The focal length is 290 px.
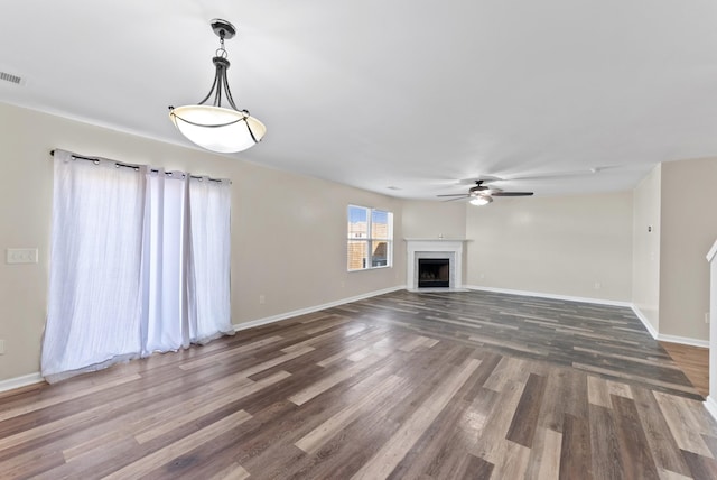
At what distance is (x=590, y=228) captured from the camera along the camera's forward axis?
6492mm

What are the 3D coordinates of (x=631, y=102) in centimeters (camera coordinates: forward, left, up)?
(233, -219, 110)

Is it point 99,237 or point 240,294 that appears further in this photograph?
point 240,294

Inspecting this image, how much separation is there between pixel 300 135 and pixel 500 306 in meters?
5.15

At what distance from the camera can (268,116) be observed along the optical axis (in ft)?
8.96

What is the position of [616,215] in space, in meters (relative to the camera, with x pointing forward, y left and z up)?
(6.23, -5.54, 0.52)

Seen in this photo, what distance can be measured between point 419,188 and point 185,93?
188 inches

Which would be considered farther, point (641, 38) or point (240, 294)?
point (240, 294)

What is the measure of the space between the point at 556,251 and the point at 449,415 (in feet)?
20.4

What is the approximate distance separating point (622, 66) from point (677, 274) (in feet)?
11.9

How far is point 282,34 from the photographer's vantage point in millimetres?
1643

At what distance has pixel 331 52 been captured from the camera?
179 cm

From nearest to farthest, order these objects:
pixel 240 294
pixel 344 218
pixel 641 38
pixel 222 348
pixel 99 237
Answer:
1. pixel 641 38
2. pixel 99 237
3. pixel 222 348
4. pixel 240 294
5. pixel 344 218

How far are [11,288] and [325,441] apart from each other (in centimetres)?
310

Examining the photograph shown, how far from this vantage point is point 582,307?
5949mm

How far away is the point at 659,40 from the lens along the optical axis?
1.63m

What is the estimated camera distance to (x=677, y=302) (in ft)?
12.9

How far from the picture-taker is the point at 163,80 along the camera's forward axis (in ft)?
7.02

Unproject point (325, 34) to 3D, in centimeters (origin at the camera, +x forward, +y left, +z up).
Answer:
(163, 19, 116)

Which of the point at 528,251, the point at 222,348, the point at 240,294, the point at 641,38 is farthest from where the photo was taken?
the point at 528,251

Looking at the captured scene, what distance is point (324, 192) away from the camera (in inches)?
221

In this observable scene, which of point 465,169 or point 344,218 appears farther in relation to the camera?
point 344,218

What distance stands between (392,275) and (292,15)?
21.9ft
